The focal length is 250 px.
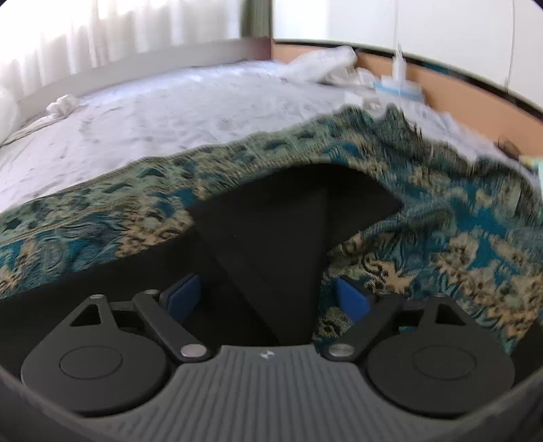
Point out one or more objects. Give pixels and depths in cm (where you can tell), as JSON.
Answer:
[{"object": "pant leg", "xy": [288, 217]}, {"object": "wooden footboard", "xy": [457, 91], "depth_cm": 48.8}, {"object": "blanket", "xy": [441, 245], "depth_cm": 17.3}]

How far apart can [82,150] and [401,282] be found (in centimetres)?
52.7

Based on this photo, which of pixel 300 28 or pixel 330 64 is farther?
pixel 300 28

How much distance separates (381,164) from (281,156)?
4.62 inches

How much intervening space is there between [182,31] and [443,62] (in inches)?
50.33

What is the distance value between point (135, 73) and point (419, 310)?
1.509 meters

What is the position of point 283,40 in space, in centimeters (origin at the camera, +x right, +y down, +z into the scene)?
(8.0, -94.1, 110.8)

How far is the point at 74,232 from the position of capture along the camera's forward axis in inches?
8.11

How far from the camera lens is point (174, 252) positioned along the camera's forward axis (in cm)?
17.8

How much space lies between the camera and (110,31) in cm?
86.3

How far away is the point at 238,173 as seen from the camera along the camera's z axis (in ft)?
0.897

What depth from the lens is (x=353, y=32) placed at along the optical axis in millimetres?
713

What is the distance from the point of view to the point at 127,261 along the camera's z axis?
17.5cm

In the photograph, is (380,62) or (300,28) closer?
(380,62)

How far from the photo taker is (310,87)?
575 mm

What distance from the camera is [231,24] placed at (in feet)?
3.808

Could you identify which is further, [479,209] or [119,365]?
[479,209]

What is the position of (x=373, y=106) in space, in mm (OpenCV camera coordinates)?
(193, -205, 404)
